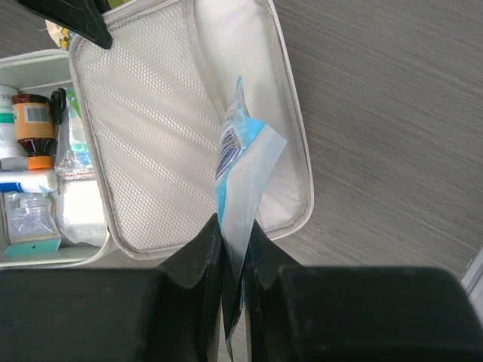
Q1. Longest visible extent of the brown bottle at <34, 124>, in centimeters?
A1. 10.0 centimeters

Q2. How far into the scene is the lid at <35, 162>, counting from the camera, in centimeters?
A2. 39.9 centimeters

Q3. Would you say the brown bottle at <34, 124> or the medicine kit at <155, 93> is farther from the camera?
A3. the brown bottle

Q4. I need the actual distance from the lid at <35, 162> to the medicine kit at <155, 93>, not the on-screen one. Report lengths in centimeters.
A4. 22.3 centimeters

